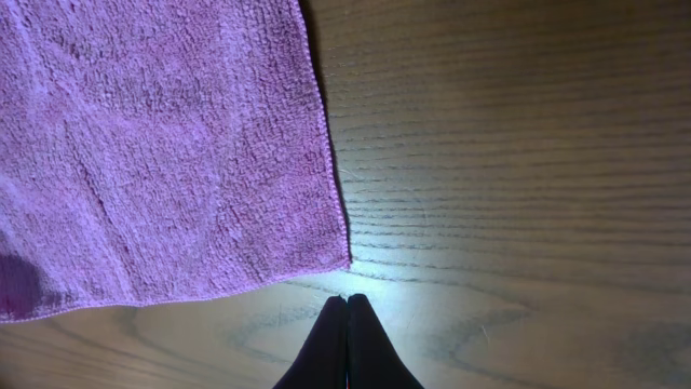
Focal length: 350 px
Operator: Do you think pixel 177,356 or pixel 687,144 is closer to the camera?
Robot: pixel 687,144
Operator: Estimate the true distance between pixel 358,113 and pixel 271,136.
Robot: 4.6 centimetres
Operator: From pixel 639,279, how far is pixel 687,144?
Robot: 6.2 centimetres
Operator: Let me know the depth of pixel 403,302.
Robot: 19.4 centimetres
